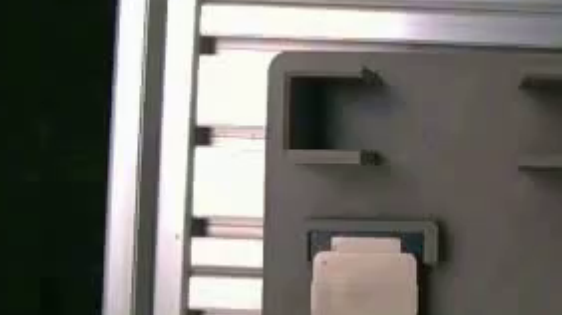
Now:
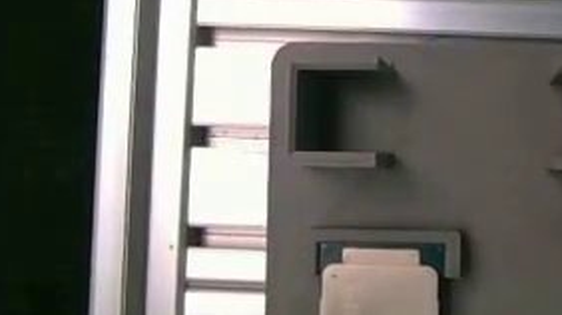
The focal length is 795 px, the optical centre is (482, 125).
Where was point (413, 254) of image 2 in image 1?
[395, 242]
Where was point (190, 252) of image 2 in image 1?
[194, 241]
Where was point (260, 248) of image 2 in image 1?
[257, 237]
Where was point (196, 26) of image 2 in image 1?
[199, 36]
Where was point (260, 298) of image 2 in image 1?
[258, 282]
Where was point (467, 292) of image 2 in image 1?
[443, 276]
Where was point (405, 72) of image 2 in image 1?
[388, 79]
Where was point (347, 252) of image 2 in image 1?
[336, 240]
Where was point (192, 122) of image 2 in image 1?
[196, 123]
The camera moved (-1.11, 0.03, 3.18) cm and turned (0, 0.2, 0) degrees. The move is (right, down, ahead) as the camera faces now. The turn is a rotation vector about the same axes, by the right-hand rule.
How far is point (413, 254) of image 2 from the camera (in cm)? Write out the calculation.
In image 1: (395, 242)
Lens distortion: small
Corrected for the turn = (395, 242) rotated by (0, -0.2, 0) degrees = (392, 242)
Shift in x = 392 − 413 = -21 px
Pixels from centre = 392 − 482 = -90 px
Depth = (focal length × move right − pixels from centre × move ahead) ÷ shift = (795 × (-1.11) − (-90) × 3.18) ÷ (-21) = (-882.45 − (-286.2)) ÷ (-21) = -596.25 ÷ (-21) = 28.4 cm
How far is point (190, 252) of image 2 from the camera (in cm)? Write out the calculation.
In image 1: (194, 241)
Lens distortion: small
Corrected for the turn = (194, 241) rotated by (0, -0.2, 0) degrees = (191, 241)
Shift in y = 241 − 252 = -11 px
Pixels from centre = 241 − 125 = 116 px
Depth = (focal length × move down − pixels from centre × move ahead) ÷ shift = (795 × 0.03 − 116 × 3.18) ÷ (-11) = (23.85 − 368.88) ÷ (-11) = -345.03 ÷ (-11) = 31.4 cm
